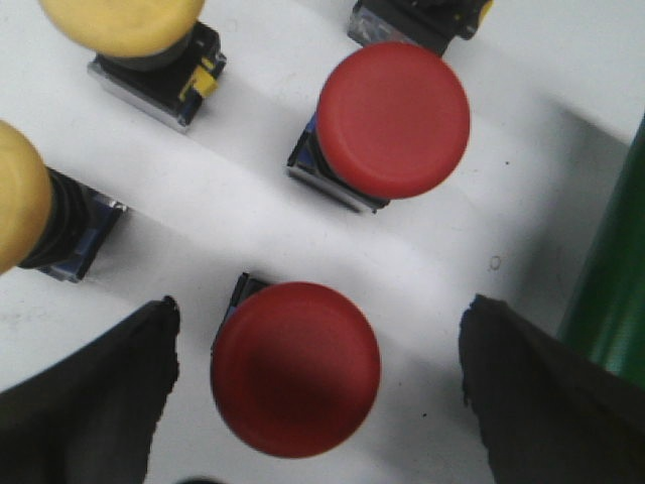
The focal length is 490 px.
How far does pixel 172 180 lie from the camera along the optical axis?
7.18 inches

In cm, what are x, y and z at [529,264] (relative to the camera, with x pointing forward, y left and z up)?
(20.3, -8.4, -1.8)

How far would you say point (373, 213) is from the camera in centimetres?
17.6

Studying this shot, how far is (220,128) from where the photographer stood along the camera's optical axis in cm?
18.7

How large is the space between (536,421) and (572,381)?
13 mm

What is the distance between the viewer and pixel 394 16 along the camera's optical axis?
172 mm

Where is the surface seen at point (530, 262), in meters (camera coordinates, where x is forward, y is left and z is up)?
(0.203, -0.085, -0.018)

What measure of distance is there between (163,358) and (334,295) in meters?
0.040

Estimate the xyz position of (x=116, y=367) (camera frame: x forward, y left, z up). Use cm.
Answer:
(8.6, 3.6, -2.6)

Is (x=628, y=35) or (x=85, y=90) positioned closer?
(x=85, y=90)

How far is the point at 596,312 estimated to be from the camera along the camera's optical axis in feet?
0.442

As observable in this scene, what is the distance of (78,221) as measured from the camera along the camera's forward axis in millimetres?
144

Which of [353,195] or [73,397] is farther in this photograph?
[353,195]

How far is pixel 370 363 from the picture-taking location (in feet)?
0.371

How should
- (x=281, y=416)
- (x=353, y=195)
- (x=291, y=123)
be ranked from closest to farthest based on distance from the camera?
(x=281, y=416)
(x=353, y=195)
(x=291, y=123)

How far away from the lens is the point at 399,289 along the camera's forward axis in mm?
193

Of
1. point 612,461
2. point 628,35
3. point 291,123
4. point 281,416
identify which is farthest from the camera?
point 628,35

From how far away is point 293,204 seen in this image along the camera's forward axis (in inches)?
7.45

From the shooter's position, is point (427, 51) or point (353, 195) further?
point (353, 195)

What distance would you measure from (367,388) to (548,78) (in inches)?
6.49

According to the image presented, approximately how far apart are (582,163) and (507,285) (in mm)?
62

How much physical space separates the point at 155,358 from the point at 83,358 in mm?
22

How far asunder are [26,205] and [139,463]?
58 millimetres
